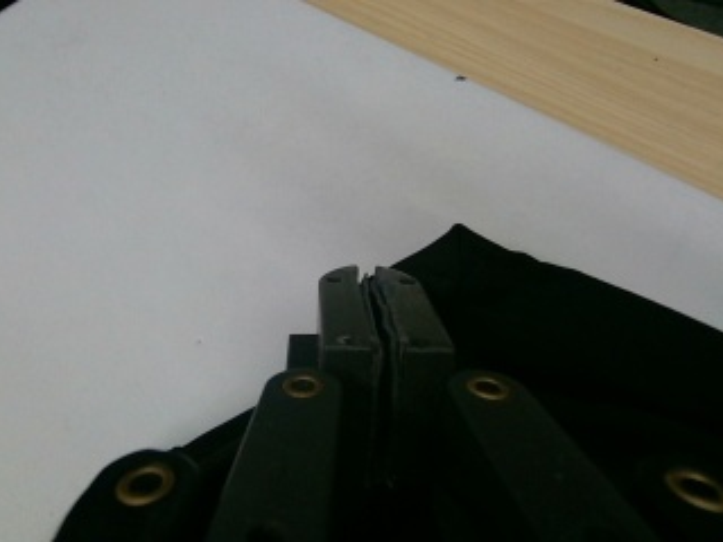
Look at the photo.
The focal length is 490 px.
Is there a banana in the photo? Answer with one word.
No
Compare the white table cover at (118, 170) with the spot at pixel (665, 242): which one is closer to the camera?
the spot at pixel (665, 242)
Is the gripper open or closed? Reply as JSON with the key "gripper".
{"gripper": "closed"}
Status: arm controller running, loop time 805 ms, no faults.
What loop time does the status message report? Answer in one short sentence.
The reported loop time is 805 ms.
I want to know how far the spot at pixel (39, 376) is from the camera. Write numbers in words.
five inches
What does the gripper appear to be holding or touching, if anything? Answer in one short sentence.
The gripper appears to be touching a piece of black fabric.
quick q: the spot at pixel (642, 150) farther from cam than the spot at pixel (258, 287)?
yes
